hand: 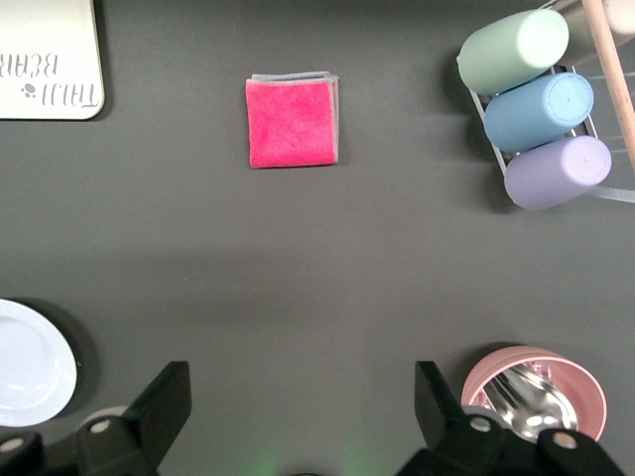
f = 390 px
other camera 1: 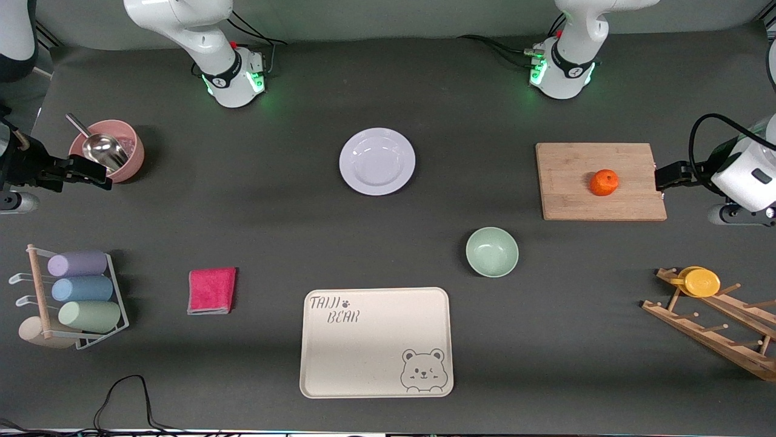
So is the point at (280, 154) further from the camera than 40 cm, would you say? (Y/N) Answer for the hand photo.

Y

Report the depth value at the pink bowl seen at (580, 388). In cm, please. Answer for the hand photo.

54.6 cm

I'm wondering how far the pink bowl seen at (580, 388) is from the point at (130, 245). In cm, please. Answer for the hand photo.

69.3 cm

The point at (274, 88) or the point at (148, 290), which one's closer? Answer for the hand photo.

the point at (274, 88)

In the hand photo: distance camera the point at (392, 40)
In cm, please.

50.5 cm

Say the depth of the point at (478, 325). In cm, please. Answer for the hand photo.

59.3 cm

